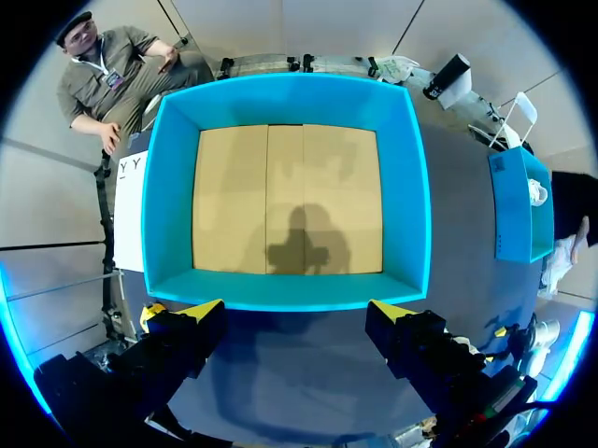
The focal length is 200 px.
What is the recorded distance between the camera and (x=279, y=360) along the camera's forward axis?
344 mm

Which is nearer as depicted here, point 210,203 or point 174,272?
point 174,272

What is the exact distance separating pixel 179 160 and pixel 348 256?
340 millimetres

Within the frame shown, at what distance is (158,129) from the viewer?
0.208 meters

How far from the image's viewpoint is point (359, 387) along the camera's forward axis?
0.345 metres

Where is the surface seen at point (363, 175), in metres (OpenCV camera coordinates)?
(0.121, -0.099, 0.340)

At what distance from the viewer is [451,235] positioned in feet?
1.136

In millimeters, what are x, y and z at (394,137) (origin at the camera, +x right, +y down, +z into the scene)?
(158, -147, 267)

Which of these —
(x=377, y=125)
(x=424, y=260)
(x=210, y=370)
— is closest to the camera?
(x=424, y=260)

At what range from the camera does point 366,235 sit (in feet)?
1.114

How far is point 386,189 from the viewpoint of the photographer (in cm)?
32.2

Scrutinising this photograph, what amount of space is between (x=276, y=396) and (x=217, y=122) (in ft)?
2.008

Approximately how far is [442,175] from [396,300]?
1.072ft

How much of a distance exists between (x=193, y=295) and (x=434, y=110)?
1.905 m

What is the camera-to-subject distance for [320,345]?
0.344m

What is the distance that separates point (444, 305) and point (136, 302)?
29.28 inches

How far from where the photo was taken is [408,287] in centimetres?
23.5

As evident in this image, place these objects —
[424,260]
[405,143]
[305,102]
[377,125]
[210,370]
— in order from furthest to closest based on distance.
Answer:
[210,370], [377,125], [305,102], [405,143], [424,260]

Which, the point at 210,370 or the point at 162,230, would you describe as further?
the point at 210,370

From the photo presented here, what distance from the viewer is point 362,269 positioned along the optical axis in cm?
33.8

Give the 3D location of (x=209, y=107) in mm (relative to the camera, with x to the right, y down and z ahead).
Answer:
(-146, -203, 262)

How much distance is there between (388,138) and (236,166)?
0.275 m
